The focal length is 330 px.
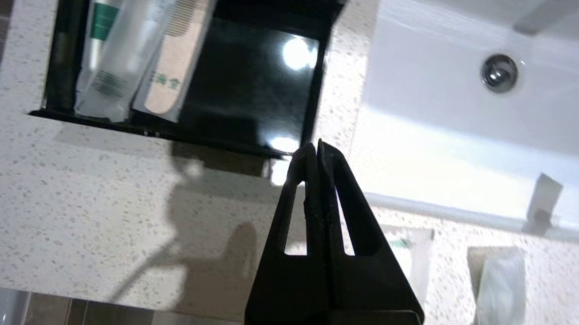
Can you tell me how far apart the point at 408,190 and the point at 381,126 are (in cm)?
9.6

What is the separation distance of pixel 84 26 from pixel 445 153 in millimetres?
439

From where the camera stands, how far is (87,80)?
0.266 m

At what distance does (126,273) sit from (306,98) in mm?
223

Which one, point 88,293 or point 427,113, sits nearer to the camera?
point 88,293

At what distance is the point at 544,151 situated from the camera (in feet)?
1.554

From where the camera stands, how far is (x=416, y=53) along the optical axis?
452 mm

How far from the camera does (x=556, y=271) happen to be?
1.060 feet

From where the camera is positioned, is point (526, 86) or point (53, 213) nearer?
point (53, 213)

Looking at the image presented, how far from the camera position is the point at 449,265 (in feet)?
1.025

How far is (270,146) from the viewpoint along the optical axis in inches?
11.54

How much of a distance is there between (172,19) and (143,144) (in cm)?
10.9

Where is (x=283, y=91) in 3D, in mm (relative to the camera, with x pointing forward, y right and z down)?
(291, -5, -63)

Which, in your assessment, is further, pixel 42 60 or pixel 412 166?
pixel 412 166

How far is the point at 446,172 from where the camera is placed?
1.497 feet

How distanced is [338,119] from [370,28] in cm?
9.2

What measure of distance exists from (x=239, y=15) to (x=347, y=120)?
132 millimetres

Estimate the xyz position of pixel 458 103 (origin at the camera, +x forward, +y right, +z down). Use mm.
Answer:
(462, 238, -82)

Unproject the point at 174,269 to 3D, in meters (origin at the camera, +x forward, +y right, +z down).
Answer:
(0.291, -0.103, 0.096)

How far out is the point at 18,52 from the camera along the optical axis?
28.3 cm

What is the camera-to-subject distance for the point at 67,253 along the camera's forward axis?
284 millimetres
